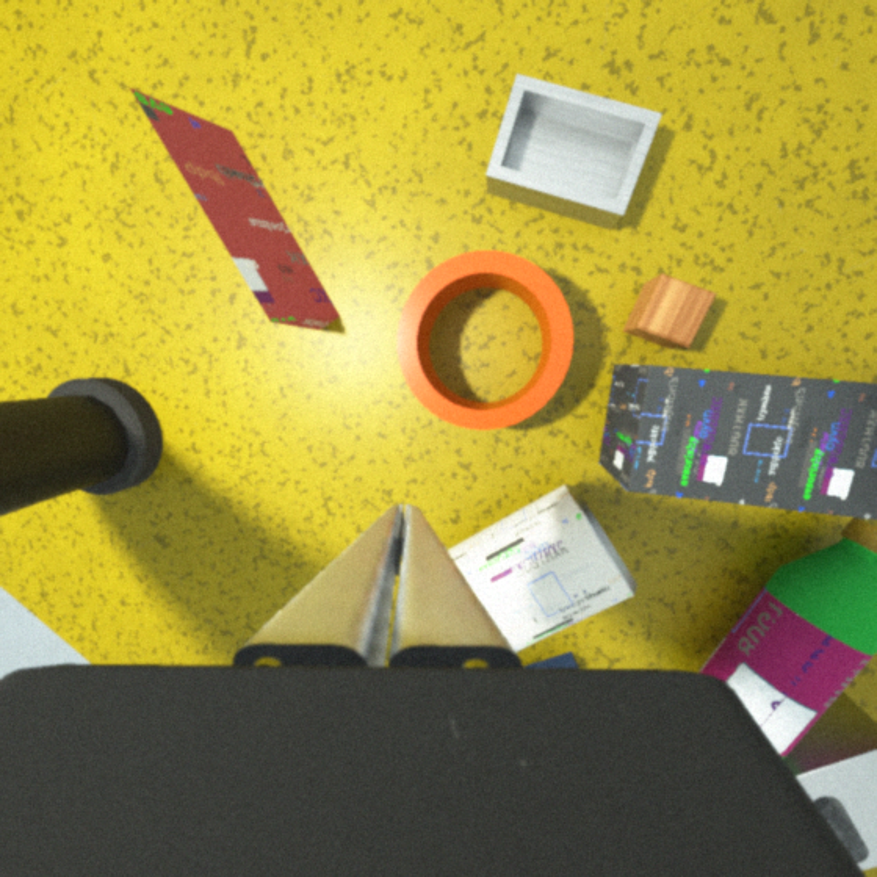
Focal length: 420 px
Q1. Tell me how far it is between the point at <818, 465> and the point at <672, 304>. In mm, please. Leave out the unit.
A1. 109

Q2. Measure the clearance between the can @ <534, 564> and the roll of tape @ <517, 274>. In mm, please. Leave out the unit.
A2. 51

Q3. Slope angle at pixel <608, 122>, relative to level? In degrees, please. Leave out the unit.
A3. 90

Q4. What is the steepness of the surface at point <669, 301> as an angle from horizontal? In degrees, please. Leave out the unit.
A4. 0

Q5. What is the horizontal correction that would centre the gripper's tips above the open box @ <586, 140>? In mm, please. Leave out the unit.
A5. 182

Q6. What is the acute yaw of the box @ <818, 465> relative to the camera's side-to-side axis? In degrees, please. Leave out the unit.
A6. 5

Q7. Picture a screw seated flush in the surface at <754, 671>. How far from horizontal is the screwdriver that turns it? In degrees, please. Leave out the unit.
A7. 34

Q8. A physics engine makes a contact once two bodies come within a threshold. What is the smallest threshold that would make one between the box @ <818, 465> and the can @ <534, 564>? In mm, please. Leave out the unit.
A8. 22

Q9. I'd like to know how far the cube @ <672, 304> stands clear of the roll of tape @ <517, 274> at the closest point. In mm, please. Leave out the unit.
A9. 39

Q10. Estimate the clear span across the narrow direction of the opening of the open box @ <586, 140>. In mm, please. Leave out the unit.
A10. 39

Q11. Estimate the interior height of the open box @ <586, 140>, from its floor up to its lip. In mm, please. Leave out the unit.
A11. 21

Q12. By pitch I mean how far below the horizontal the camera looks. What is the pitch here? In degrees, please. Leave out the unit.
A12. 77

